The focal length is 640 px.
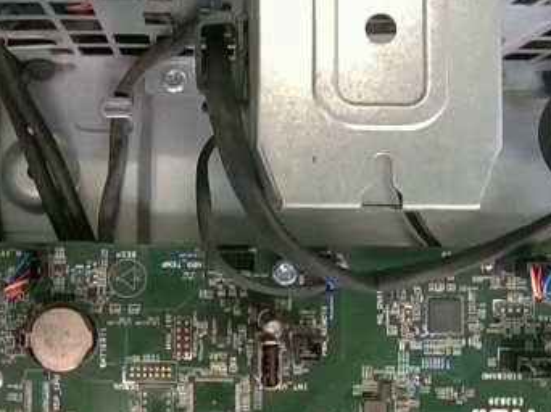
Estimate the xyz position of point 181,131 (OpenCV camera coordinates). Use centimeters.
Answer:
(-3.3, -2.6, 22.0)

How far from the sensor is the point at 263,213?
14.4cm

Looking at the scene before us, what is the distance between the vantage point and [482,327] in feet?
0.706

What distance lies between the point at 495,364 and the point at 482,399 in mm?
12

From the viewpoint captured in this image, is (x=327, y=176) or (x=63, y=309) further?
(x=63, y=309)

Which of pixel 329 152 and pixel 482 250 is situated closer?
pixel 329 152

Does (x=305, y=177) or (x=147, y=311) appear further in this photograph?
(x=147, y=311)

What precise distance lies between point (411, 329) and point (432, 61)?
10.7 cm

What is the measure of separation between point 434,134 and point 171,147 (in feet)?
0.368

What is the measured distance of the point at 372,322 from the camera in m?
0.211

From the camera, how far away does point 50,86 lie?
0.219m

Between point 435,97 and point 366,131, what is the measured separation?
0.050 ft

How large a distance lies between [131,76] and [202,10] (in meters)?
0.057

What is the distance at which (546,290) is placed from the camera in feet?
0.657

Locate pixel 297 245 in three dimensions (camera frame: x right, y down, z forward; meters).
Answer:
(0.005, 0.009, 0.153)

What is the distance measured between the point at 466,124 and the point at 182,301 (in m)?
0.110

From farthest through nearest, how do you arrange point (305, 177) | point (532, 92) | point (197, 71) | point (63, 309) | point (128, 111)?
point (532, 92)
point (128, 111)
point (63, 309)
point (197, 71)
point (305, 177)

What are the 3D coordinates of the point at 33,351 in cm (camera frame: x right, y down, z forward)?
(-7.5, 4.5, 19.1)

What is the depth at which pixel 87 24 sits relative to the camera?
17.7 cm

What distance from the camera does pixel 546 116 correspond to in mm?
208

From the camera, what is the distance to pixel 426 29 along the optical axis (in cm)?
13.0

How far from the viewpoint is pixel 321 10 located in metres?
0.128

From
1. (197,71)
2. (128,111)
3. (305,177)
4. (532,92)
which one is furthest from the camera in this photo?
(532,92)
